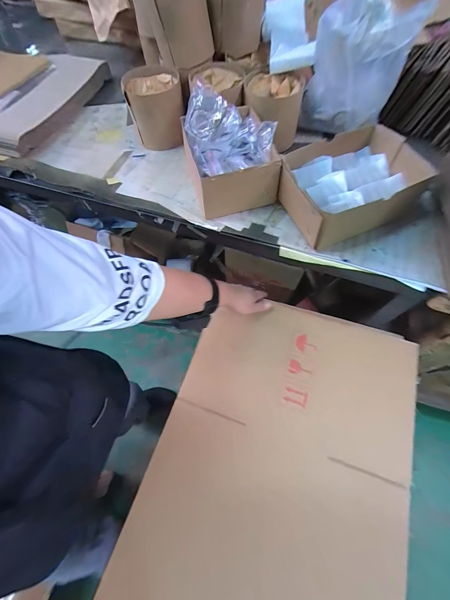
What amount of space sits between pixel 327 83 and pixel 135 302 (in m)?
0.569

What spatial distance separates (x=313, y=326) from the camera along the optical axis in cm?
56.5

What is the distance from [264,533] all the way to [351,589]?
164 mm

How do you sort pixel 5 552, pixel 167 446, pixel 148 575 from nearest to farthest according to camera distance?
pixel 5 552, pixel 148 575, pixel 167 446

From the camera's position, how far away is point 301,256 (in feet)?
1.531

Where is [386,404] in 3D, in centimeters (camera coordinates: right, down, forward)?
(32.5, 21.1, 52.4)

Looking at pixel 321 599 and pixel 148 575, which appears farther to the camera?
pixel 148 575

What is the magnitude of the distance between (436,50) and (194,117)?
52.0 centimetres

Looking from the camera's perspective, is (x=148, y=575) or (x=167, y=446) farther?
(x=167, y=446)

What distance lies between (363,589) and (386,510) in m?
0.122

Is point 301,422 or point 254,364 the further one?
point 301,422

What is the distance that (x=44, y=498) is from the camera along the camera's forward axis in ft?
1.405

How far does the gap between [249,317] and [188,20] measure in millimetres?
593

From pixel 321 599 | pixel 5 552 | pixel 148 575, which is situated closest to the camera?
pixel 5 552

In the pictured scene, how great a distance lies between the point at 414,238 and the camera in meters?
0.463

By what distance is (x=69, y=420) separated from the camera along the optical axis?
18.99 inches

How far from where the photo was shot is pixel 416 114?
556mm

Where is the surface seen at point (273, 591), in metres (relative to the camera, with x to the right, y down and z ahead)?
(0.086, 0.513, 0.457)

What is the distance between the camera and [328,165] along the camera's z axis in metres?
0.478

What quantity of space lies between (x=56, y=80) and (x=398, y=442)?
1.168m

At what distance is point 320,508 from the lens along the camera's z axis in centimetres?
52.3

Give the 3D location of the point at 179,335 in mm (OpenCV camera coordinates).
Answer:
(-211, 165, 1199)

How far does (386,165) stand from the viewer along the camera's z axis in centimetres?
48.0
